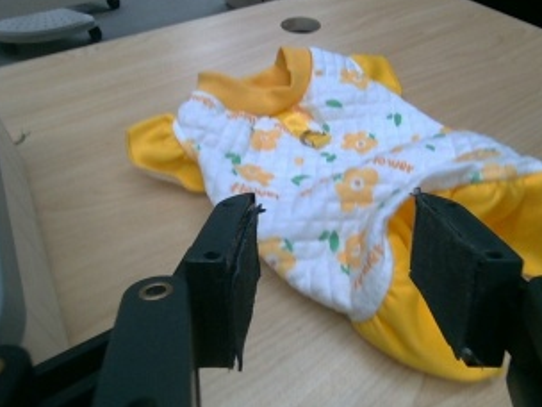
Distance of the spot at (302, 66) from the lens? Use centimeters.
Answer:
Around 33 centimeters.
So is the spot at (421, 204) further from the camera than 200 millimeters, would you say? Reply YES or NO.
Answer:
NO
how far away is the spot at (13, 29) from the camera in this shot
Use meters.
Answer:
Estimated at 1.57 meters.
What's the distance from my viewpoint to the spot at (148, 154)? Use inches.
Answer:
11 inches, roughly.
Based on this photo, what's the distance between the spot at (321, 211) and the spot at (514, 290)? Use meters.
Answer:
Best guess: 0.16 meters.
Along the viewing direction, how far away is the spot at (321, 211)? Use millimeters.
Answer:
231 millimeters.
